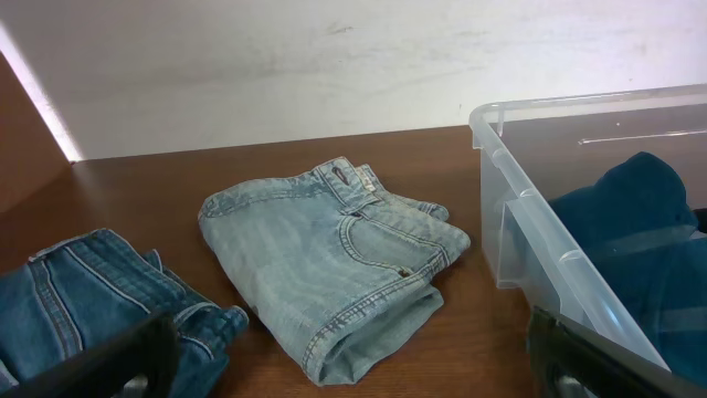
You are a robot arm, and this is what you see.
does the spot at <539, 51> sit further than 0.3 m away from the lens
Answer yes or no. yes
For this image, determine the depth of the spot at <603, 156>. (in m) 0.322 m
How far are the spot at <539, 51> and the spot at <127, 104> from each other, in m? 0.671 m
